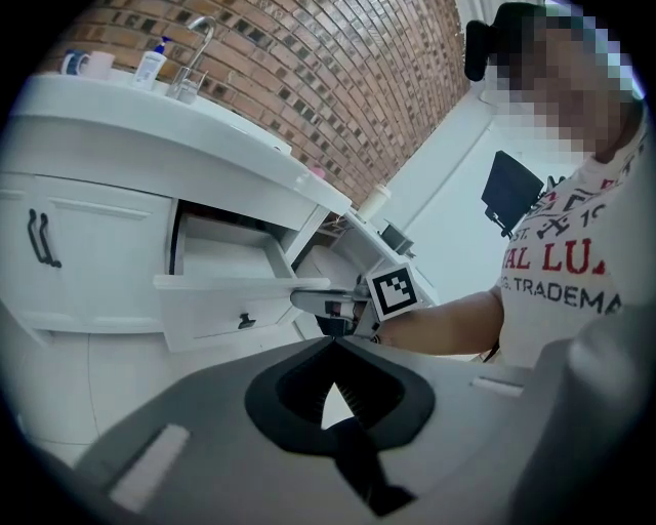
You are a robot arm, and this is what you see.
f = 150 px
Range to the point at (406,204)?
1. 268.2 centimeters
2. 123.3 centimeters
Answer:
2
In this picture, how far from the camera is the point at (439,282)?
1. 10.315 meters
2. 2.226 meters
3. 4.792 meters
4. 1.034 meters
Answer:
4
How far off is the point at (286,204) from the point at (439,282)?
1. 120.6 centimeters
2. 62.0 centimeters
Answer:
1
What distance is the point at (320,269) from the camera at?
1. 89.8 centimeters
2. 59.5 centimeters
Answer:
1
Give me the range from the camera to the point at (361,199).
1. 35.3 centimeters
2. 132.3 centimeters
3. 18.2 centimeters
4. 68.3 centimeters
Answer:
2
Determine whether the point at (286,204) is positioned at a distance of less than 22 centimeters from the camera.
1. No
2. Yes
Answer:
1
